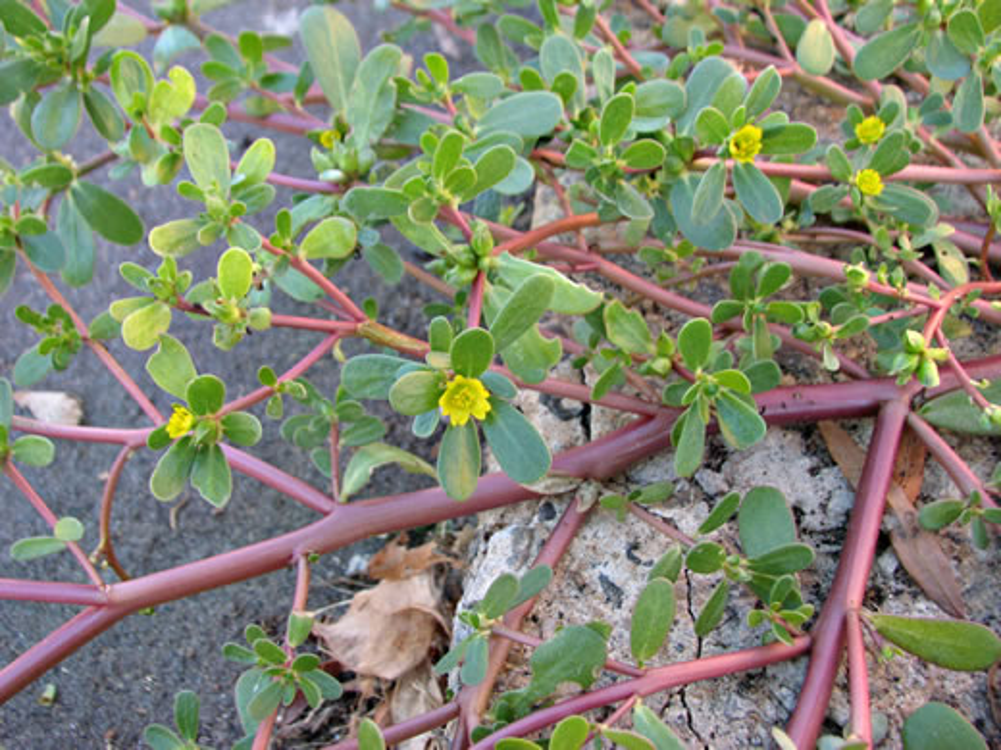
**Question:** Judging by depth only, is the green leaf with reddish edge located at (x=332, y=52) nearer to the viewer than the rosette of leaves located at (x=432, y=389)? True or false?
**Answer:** False

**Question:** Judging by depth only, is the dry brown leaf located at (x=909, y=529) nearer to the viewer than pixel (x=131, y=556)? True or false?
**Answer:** True

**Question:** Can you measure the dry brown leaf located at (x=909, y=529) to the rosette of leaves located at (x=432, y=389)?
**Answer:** ~9.3 cm

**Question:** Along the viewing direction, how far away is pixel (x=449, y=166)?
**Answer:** ~20.4 cm

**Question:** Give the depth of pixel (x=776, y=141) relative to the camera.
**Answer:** ~22.4 cm

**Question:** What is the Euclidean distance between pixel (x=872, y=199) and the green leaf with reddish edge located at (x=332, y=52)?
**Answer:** ~10.0 cm

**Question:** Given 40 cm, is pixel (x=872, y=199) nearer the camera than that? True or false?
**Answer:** True

